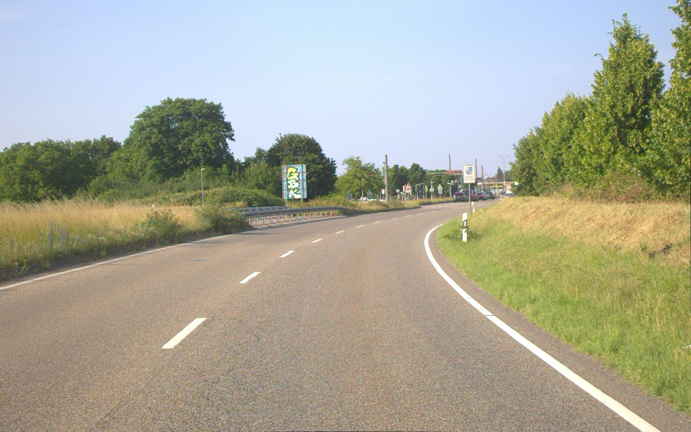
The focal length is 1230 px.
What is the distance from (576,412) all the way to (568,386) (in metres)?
1.30

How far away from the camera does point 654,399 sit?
30.9ft

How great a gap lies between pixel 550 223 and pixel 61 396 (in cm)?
2075

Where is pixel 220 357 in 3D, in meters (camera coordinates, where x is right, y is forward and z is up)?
(-1.15, 11.47, -1.35)

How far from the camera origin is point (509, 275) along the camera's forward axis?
20639mm

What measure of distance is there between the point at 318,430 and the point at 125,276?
14.8m

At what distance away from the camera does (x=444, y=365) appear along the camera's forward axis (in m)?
11.2

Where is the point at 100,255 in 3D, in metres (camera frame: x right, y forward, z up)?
(-5.45, 27.72, -0.98)

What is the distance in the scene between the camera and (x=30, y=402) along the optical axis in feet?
29.3

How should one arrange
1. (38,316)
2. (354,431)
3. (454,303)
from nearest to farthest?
(354,431)
(38,316)
(454,303)

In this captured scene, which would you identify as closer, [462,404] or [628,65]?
[462,404]

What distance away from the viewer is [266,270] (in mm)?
23846

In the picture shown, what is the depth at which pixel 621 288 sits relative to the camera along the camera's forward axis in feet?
51.2

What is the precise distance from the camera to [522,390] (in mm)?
9776

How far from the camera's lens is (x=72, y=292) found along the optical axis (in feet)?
60.8

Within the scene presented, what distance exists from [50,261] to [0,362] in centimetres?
1352

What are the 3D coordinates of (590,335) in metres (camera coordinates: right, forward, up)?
(2.52, 12.57, -1.26)

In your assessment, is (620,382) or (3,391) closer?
(3,391)

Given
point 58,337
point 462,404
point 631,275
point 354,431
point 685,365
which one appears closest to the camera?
point 354,431

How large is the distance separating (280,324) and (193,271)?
381 inches

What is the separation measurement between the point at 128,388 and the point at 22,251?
14301 mm

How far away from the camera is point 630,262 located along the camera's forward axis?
16.8 meters

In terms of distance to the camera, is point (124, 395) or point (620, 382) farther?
point (620, 382)
